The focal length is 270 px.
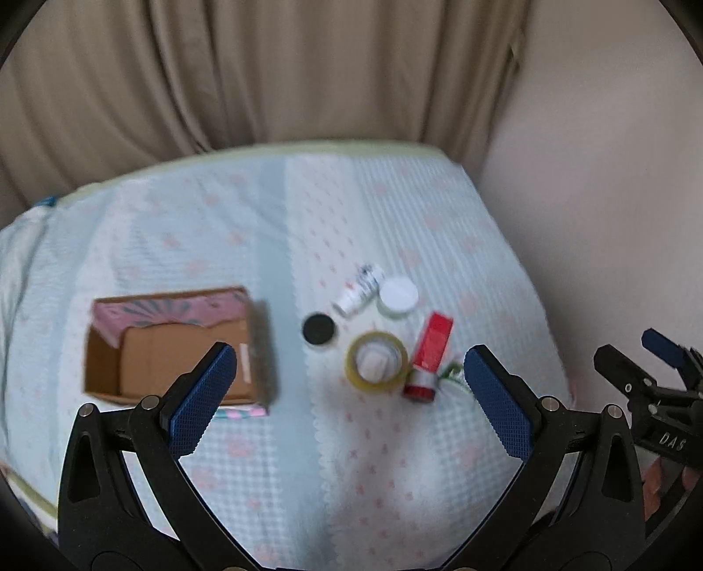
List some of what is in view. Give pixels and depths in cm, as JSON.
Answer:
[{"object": "bed", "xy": [351, 461], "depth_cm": 32.9}, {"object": "tape roll", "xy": [375, 361], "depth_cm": 42.9}, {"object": "open cardboard box", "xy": [175, 347], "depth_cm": 39.4}, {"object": "white round jar", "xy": [398, 295], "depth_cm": 46.5}, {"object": "small white bottle", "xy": [358, 290], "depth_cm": 46.1}, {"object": "red tube", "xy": [430, 360], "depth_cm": 39.4}]

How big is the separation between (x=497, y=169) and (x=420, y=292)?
531 millimetres

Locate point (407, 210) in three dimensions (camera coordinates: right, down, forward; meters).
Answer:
(0.142, -0.154, 0.645)

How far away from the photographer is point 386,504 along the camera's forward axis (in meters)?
0.285

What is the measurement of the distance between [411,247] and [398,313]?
18.2cm

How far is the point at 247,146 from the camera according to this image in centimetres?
75.8

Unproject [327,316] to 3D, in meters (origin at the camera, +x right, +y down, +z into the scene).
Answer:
(-0.037, 0.069, 0.430)

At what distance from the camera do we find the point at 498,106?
0.615m

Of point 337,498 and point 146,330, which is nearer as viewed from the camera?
point 337,498

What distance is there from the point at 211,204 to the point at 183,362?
407 millimetres

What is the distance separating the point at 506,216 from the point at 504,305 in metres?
0.356

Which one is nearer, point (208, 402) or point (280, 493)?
point (208, 402)

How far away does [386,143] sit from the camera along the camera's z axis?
782mm

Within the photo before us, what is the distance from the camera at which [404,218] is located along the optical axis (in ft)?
2.062

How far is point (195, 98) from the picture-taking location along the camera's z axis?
54.4cm

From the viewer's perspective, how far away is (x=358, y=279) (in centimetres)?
48.0

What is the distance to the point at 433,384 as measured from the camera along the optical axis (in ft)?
1.231

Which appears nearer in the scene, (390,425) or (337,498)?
(337,498)
